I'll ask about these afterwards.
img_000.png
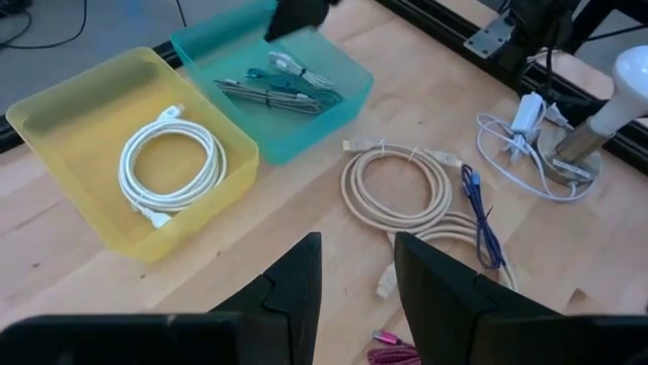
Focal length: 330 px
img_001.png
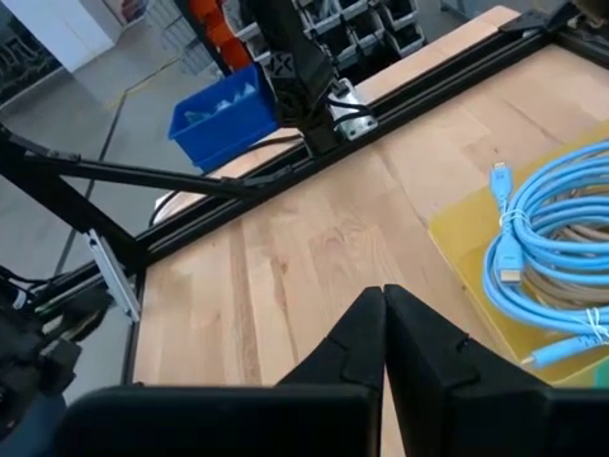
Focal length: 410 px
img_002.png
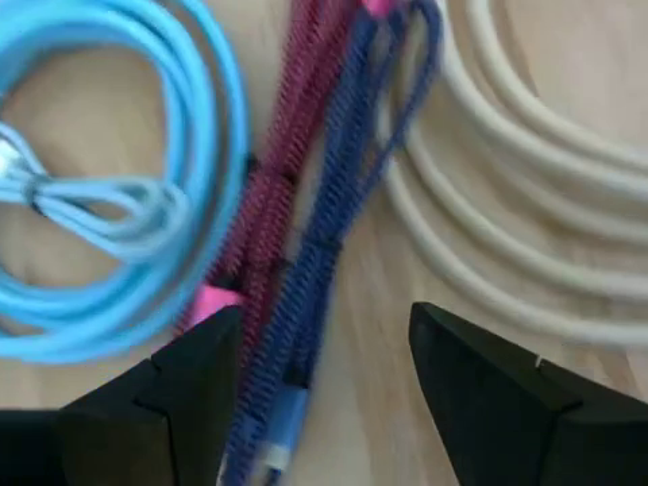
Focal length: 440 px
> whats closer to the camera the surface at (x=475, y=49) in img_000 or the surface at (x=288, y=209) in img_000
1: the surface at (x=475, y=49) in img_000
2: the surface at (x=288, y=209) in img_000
2
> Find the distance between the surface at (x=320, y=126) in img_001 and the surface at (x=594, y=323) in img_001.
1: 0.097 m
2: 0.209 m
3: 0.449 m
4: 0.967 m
3
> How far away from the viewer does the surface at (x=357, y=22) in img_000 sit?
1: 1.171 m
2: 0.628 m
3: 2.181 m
2
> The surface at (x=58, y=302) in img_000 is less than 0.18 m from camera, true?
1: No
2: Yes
1
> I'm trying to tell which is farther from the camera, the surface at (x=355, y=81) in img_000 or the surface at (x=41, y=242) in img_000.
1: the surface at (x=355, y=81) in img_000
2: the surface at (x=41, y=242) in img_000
1
